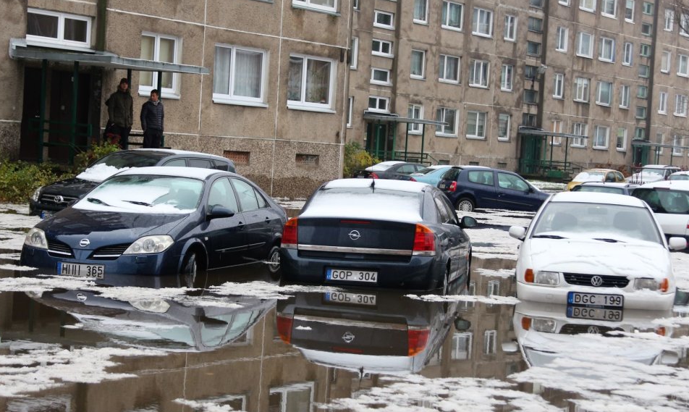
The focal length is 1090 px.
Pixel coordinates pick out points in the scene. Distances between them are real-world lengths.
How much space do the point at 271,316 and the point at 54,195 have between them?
29.0ft

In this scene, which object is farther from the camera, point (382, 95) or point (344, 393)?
point (382, 95)

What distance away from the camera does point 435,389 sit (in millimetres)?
7488

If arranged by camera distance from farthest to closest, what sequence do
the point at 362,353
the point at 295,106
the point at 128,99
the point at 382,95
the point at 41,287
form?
the point at 382,95 → the point at 295,106 → the point at 128,99 → the point at 41,287 → the point at 362,353

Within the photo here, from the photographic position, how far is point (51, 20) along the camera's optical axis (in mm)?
26314

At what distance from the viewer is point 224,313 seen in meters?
10.5

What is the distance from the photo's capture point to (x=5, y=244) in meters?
15.4

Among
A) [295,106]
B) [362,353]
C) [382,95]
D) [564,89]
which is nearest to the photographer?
[362,353]

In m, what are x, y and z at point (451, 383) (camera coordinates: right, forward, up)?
(0.75, 7.73, -1.25)

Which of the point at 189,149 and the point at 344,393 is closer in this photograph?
the point at 344,393

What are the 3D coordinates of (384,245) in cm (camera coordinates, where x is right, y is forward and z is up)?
(44, 1205, -44)

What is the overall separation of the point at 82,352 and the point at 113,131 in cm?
1799

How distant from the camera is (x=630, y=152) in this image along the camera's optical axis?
2931 inches

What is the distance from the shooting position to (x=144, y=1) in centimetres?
2778

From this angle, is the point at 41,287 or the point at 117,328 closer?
the point at 117,328

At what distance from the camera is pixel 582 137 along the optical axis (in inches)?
2667

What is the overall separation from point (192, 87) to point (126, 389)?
896 inches

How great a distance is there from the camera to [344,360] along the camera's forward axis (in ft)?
27.5

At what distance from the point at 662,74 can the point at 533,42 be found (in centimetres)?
1626

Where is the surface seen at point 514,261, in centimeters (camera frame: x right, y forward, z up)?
(277, 1784, -90)

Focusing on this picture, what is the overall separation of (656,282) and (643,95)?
66.7 metres

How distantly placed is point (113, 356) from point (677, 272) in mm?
11375

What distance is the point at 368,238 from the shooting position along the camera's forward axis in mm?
12055
